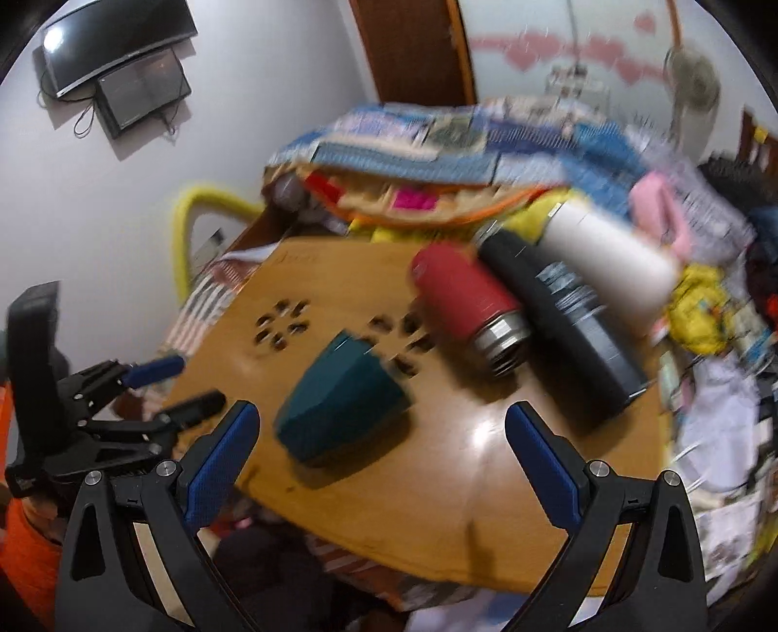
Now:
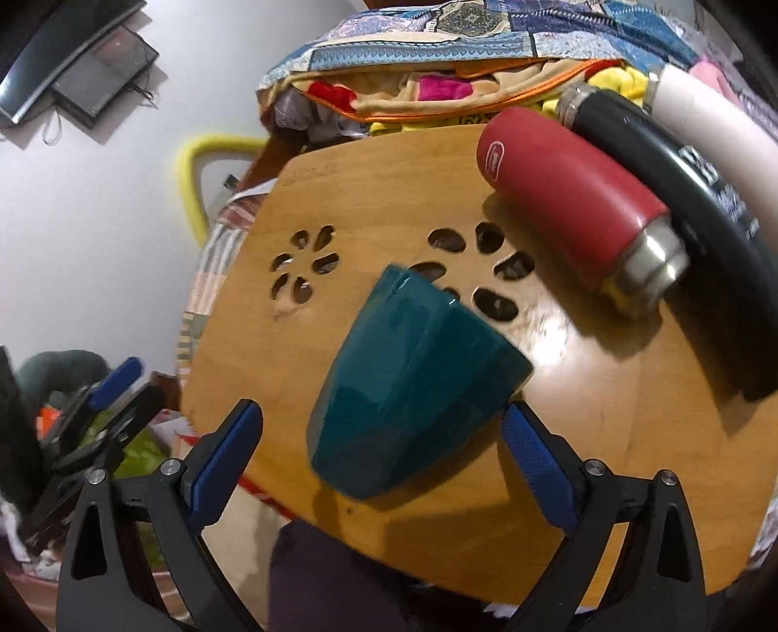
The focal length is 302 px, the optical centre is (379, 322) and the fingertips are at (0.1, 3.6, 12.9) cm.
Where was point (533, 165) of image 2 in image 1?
[441, 279]
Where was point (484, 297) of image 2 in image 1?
[400, 359]
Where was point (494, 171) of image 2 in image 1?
[416, 282]
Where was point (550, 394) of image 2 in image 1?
[429, 420]
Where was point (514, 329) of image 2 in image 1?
[415, 379]
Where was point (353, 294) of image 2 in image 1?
[313, 350]
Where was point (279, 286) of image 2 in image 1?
[260, 338]
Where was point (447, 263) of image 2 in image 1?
[380, 337]
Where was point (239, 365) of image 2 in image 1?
[219, 388]
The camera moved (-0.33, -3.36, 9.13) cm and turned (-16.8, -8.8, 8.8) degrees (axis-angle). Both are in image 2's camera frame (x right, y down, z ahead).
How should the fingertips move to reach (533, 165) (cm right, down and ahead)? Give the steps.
Same point in image 1: (441, 279)
Lens distortion: too large to triangulate
Estimated depth ≈ 11.4 cm
Right of the camera ≈ 7.3 cm
Down from the camera ≈ -7.4 cm
Offset = (right, down, depth) - fingertips = (7.3, -7.4, 11.4) - (0.1, 3.6, 12.9) = (7.2, -11.0, -1.5) cm
Is that point where the fingertips would close? no
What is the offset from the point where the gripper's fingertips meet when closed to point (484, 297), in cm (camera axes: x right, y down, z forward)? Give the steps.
Same point in image 1: (400, 359)
Lens distortion: too large to triangulate
Estimated depth ≈ 16.0 cm
Right of the camera ≈ 5.8 cm
Down from the camera ≈ -1.4 cm
Offset = (right, down, depth) - fingertips = (5.8, -1.4, 16.0) - (0.1, 3.6, 12.9) = (5.7, -5.0, 3.1) cm
Is that point where the fingertips would close? no
